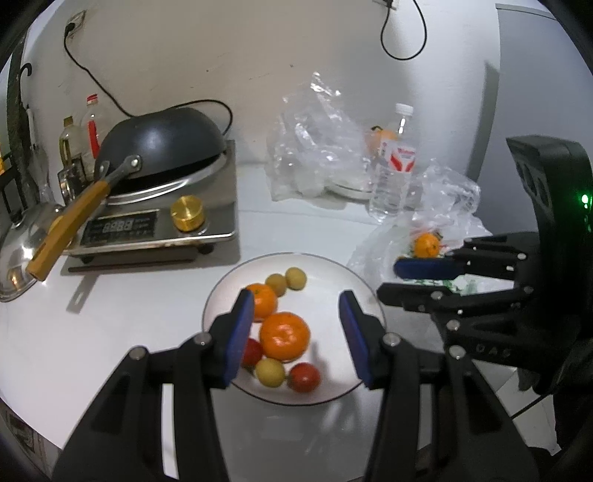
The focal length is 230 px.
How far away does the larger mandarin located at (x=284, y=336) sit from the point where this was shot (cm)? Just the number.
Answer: 17.3
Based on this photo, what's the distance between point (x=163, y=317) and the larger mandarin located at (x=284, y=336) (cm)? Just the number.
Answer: 14.8
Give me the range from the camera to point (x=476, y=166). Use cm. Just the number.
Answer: 77.9
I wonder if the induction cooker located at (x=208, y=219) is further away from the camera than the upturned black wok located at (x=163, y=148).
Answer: No
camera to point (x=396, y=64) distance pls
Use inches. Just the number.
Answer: 19.8
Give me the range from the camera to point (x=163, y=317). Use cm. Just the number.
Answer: 21.7
